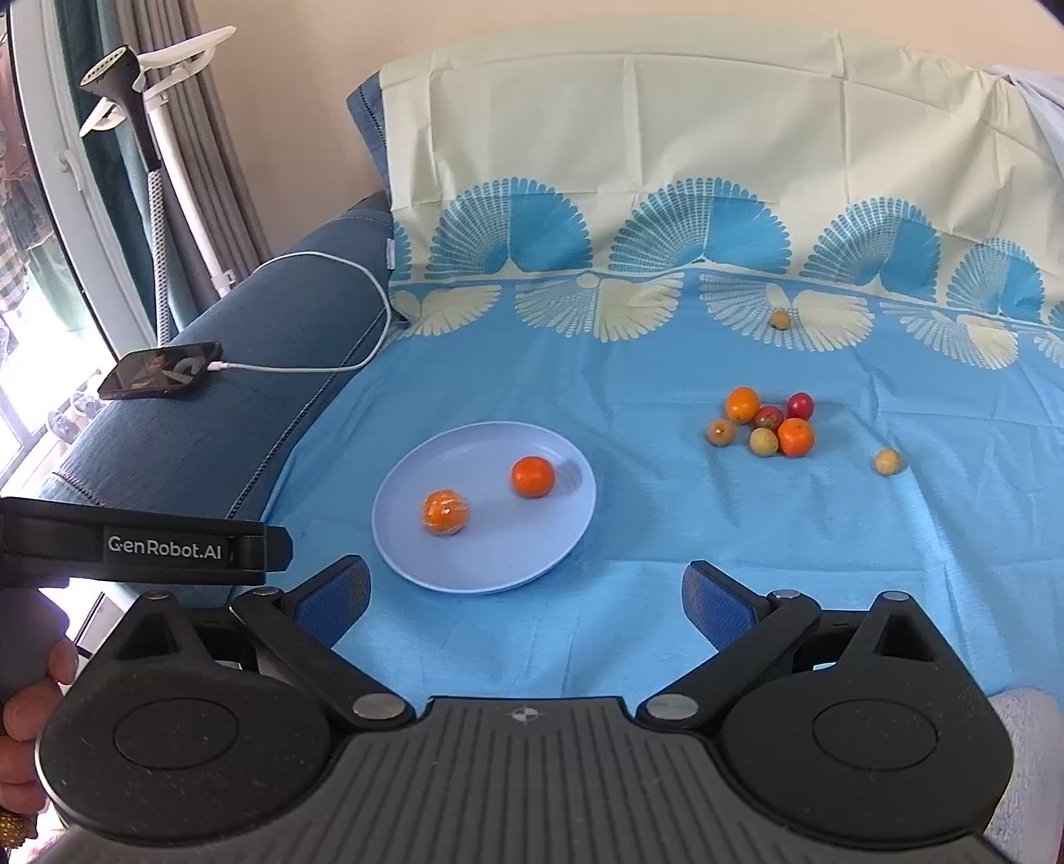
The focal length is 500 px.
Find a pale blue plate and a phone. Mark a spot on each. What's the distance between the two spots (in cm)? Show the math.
Pale blue plate: pixel (515, 538), depth ≈ 40.8 cm
Phone: pixel (157, 373), depth ≈ 40.0 cm
Difference in the image plane ≈ 39.5 cm
Depth difference = 40.8 − 40.0 = 0.8 cm
Total distance = √(difference in the image plane² + depth difference²) = √(39.5² + 0.8²) = 39.5 cm
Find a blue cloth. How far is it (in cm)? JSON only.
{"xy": [773, 535], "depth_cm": 37.1}
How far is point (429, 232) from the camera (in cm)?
70.6
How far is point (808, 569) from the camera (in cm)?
34.0
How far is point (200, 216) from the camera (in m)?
0.708
